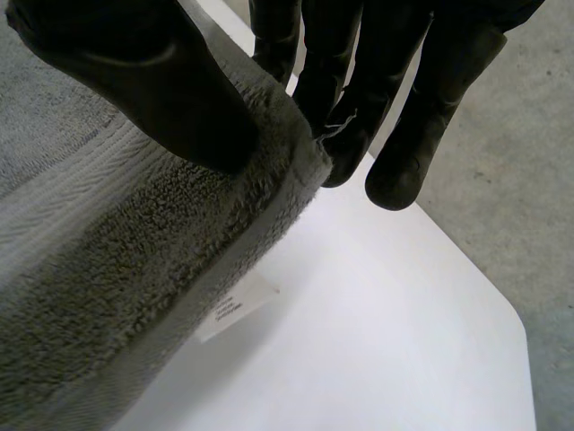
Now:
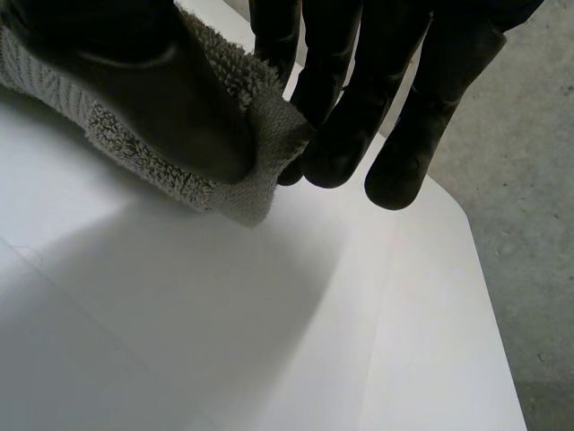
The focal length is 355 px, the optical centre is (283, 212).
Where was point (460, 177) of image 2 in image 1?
[524, 290]
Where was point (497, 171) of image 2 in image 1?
[563, 293]
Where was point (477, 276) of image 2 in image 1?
[528, 418]
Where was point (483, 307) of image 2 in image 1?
out of view
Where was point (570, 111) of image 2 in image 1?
out of view
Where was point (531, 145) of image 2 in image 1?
out of view
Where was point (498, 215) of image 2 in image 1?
[558, 333]
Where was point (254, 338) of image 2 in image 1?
out of view
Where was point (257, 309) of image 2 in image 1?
out of view
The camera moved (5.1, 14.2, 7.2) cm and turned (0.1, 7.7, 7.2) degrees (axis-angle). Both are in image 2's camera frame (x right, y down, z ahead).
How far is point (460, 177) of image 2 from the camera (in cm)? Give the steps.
Match in image 1: (524, 290)
Lens distortion: small
Corrected for the turn = (524, 290) rotated by (-0.1, -7.7, -7.2) degrees = (467, 259)
Parallax in y = 259 - 177 = 82 px
Pixels from centre = 259 - 212 = 47 px
Depth = (focal length * move down - pixels from centre * move ahead) / parallax = (355 * 14.2 - 47 * 7.2) / 82 = (5041 - 338.4) / 82 = 4702.6 / 82 = 57.3 cm
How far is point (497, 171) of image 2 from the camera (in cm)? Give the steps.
Match in image 1: (563, 293)
Lens distortion: small
Corrected for the turn = (563, 293) rotated by (-0.1, -7.7, -7.2) degrees = (500, 257)
Parallax in y = 257 - 171 = 86 px
Pixels from centre = 257 - 212 = 45 px
Depth = (focal length * move down - pixels from centre * move ahead) / parallax = (355 * 14.2 - 45 * 7.2) / 86 = (5041 - 324) / 86 = 4717 / 86 = 54.8 cm
